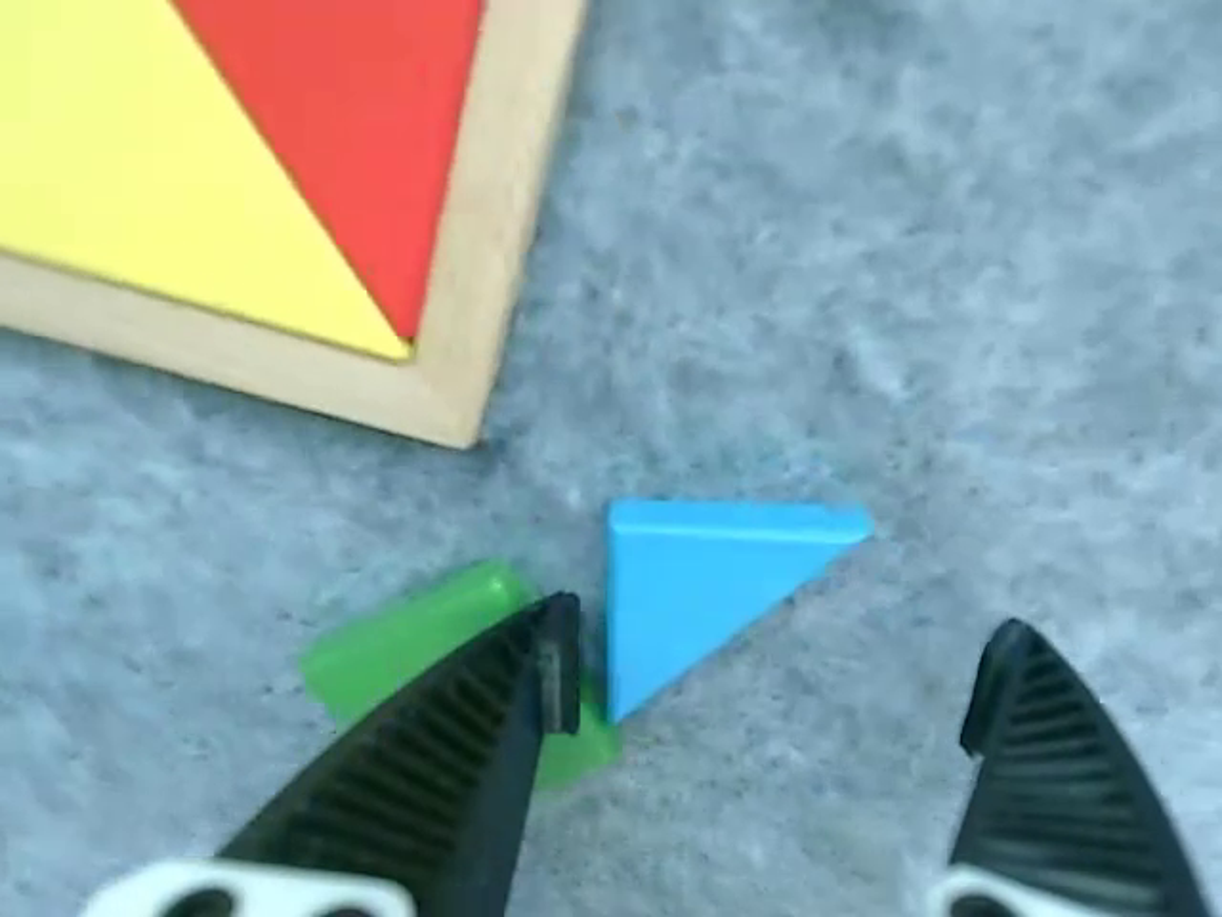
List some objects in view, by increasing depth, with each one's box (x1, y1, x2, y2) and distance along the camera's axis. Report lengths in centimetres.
red triangle block: [174, 0, 481, 338], 9.1 cm
yellow triangle block: [0, 0, 409, 359], 9.4 cm
wooden tangram tray: [0, 0, 586, 447], 9.6 cm
blue triangle block: [607, 501, 873, 722], 11.2 cm
green block: [300, 562, 621, 789], 12.1 cm

